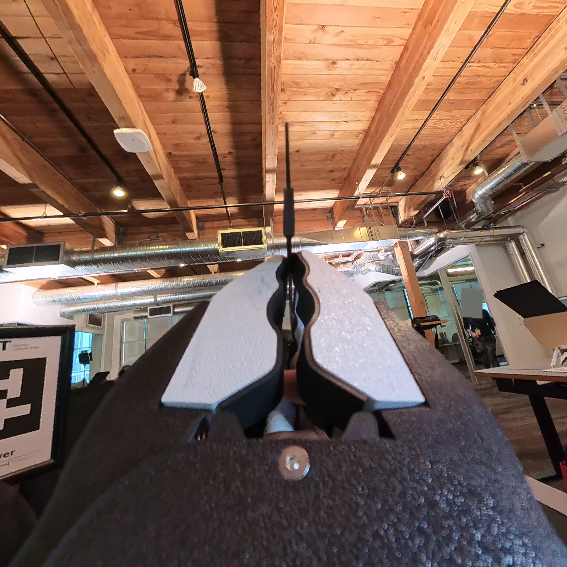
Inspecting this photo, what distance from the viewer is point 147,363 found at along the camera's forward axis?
75 millimetres

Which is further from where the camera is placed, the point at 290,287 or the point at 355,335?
the point at 290,287

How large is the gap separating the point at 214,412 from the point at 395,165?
4421mm

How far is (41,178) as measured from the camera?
2.96 meters

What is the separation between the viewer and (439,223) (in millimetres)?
4793

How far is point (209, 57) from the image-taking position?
218.3 centimetres

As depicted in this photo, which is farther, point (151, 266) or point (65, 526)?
point (151, 266)

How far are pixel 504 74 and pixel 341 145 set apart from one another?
5.696ft

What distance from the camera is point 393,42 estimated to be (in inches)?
86.88

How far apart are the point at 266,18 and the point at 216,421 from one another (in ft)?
7.72

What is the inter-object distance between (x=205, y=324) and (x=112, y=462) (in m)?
0.04

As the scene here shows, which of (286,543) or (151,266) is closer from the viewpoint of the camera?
(286,543)

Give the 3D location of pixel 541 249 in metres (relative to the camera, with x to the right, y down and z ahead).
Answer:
(4.244, -0.562, 4.222)

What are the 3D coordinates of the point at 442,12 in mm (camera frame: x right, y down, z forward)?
(1132, -1928, 1798)

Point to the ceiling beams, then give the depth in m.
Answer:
[271, 76], 2.020 m

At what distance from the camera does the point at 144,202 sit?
3.95 meters

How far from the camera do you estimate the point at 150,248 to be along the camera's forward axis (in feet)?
12.74

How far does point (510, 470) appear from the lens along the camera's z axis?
51 mm
